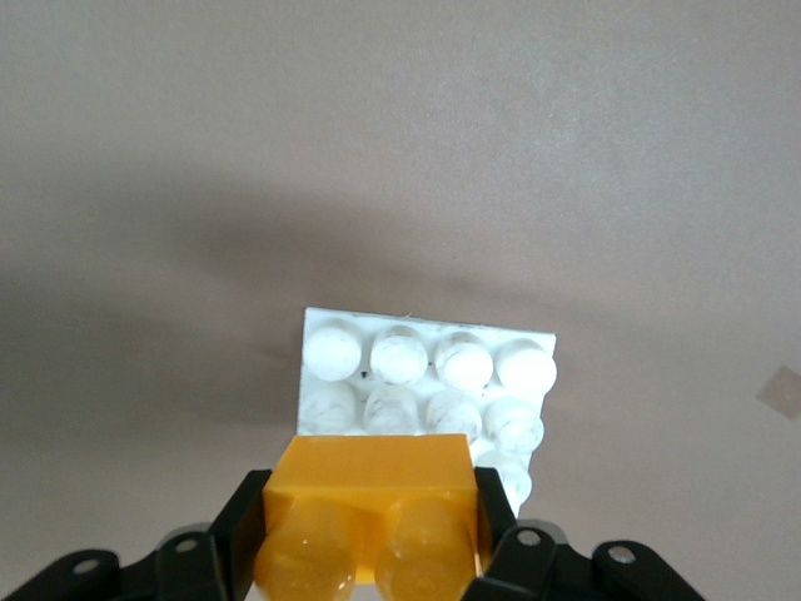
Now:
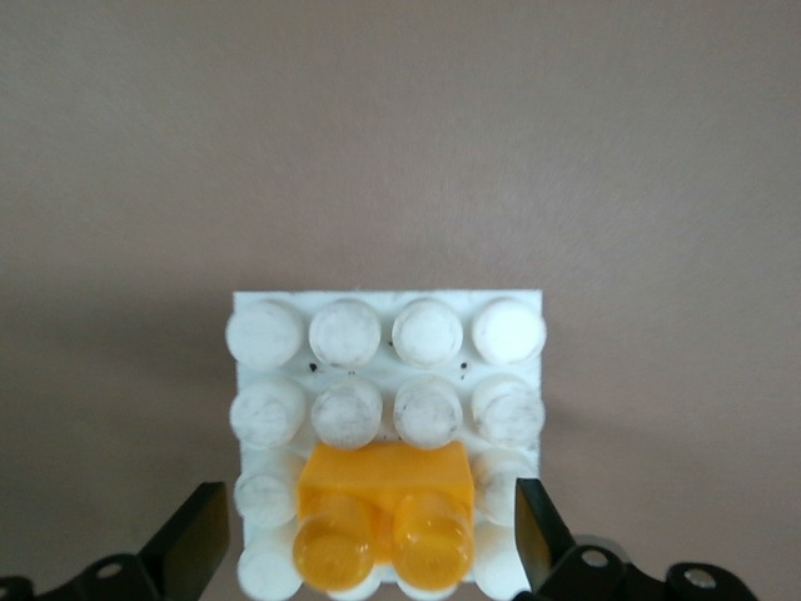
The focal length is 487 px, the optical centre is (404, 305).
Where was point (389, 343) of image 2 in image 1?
[431, 368]
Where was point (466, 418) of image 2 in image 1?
[485, 426]
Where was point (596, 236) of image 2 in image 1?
[603, 286]
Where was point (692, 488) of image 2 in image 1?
[650, 475]
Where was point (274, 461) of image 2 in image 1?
hidden
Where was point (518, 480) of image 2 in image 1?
on the gripper
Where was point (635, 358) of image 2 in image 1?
[620, 381]
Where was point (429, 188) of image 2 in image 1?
[471, 241]
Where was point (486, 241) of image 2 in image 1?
[513, 286]
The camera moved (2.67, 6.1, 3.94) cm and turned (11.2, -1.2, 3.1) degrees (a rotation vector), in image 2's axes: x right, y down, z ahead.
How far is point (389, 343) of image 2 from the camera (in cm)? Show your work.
Same point in image 1: (431, 368)
Lens distortion: small
Without the rotation = (431, 368) rotated by (-11.2, 1.2, -3.1) degrees = (449, 467)
Parallax in y = 467 - 343 = 124 px
Pixels from centre = 467 - 305 = 162 px
Depth = (focal length * move down - pixels from centre * move ahead) / parallax = (487 * 6.1 - 162 * 3.94) / 124 = (2970.7 - 638.28) / 124 = 2332.42 / 124 = 18.8 cm
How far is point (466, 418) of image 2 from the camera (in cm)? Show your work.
Same point in image 1: (485, 426)
Lens distortion: small
Without the rotation = (485, 426) rotated by (-11.2, 1.2, -3.1) degrees = (511, 529)
Parallax in y = 529 - 418 = 111 px
Pixels from centre = 529 - 305 = 224 px
Depth = (focal length * move down - pixels from centre * move ahead) / parallax = (487 * 6.1 - 224 * 3.94) / 111 = (2970.7 - 882.56) / 111 = 2088.14 / 111 = 18.8 cm
